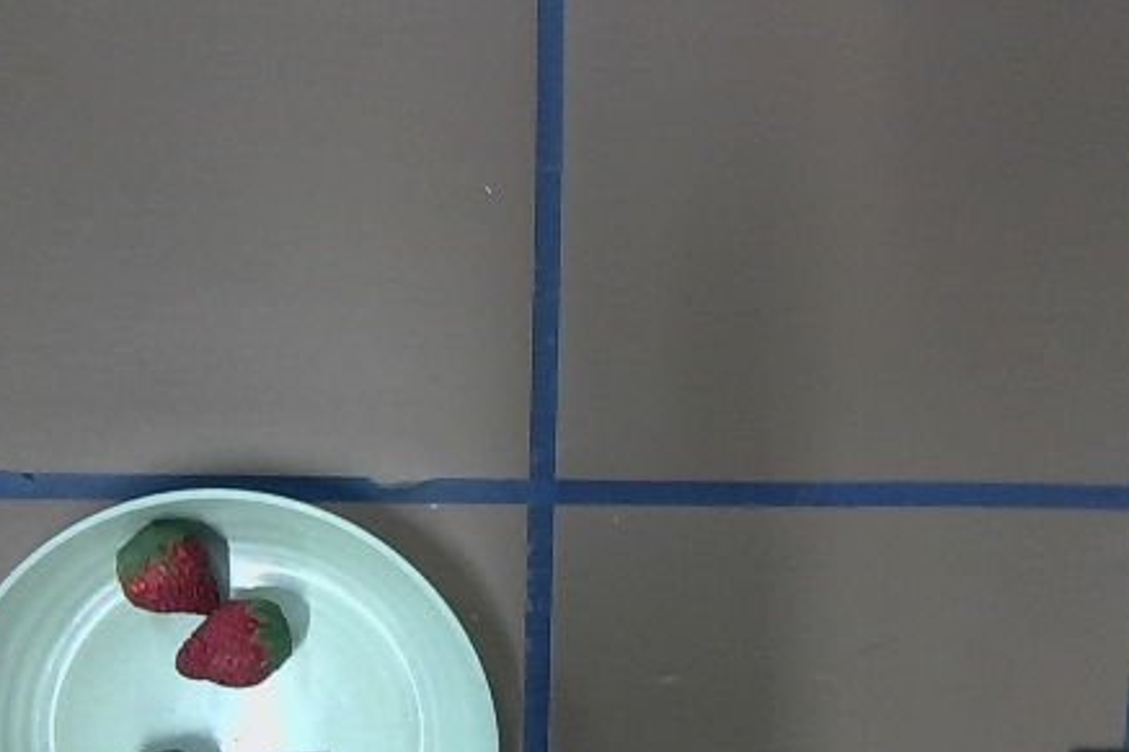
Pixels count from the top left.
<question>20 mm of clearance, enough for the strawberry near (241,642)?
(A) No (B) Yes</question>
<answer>A</answer>
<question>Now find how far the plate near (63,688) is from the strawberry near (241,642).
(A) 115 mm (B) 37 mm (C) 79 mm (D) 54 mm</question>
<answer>C</answer>
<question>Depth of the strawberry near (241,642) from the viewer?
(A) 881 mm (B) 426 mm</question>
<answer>B</answer>
